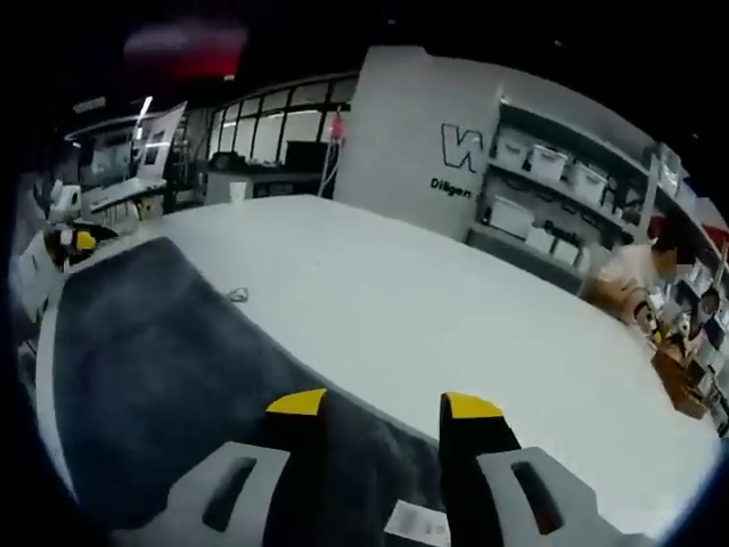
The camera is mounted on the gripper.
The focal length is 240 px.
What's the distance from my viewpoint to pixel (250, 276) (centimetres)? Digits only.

36.9

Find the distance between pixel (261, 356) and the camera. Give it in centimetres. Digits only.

23.2

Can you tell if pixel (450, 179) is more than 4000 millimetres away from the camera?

no

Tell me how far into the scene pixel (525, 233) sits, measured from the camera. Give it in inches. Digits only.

71.1

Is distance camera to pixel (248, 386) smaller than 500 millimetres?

yes

